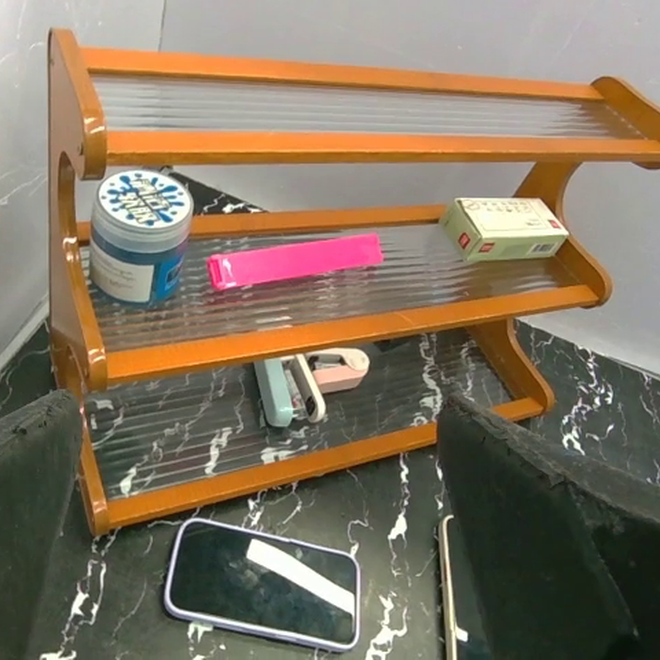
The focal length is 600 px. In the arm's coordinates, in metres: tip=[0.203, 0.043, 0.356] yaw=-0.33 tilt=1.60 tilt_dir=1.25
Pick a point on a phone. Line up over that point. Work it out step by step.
Phone: at (255, 583)
Where the gripper would land: below the picture
Offset right in the picture ≈ 0.086 m
Offset up in the picture ≈ 0.075 m
Picture right, in the arm's axes = (cos(yaw), sin(yaw)) = (cos(-0.33), sin(-0.33)) = (0.946, -0.324)
Picture up, in the arm's axes = (-sin(yaw), cos(yaw)) = (0.324, 0.946)
Move = offset right * picture right + offset up * picture up = 0.086 * (0.946, -0.324) + 0.075 * (0.324, 0.946) = (0.106, 0.043) m
Target = tip + move = (0.203, 0.043) + (0.106, 0.043) = (0.309, 0.086) m
Length of the move = sqrt(0.106^2 + 0.043^2) = 0.114 m
Already lined up (within 0.02 m)? 0.114 >= 0.02, so no
